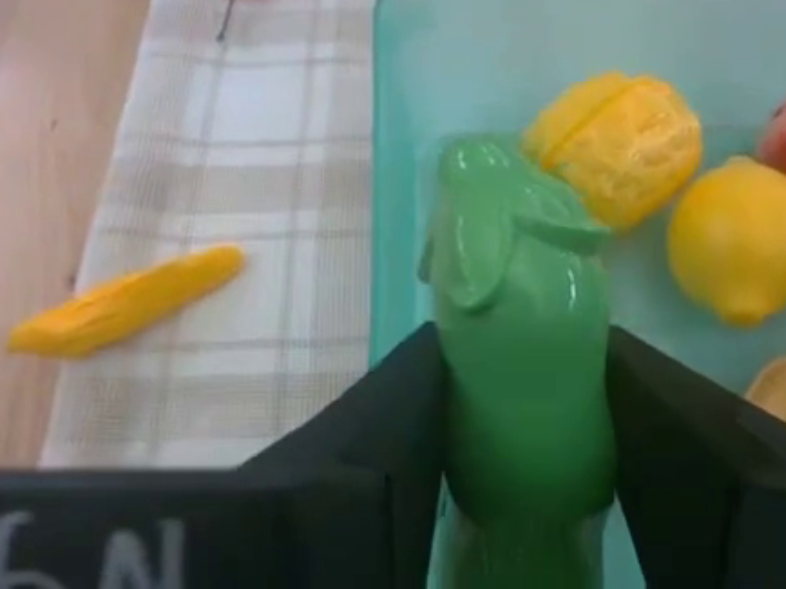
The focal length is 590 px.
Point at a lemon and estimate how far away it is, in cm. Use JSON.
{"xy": [745, 220], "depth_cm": 17.1}
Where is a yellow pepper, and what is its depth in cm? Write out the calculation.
Position in the image: (120, 307)
Endpoints: (115, 279), (139, 329)
Size in pixels = sqrt((139 - 115)^2 + (329 - 279)^2) = 55 px
True size ≈ 1.7 cm
Distance from the camera = focal length * true size / size in pixels = 590 * 1.7 / 55 = 18.2 cm
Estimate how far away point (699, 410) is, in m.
0.070
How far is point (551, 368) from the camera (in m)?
0.085
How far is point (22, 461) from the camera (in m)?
0.176
